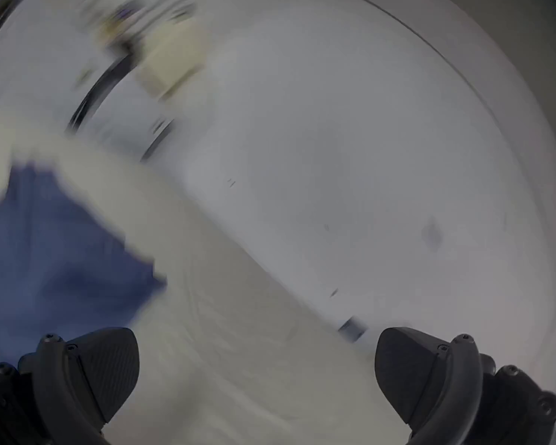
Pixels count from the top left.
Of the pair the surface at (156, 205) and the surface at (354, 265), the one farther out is the surface at (354, 265).
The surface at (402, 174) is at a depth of 1.32m.
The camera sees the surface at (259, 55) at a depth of 1.36m.
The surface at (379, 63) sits 1.36m from the camera.
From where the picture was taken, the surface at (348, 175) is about 1.33m away.
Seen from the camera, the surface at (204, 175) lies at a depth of 1.33m.
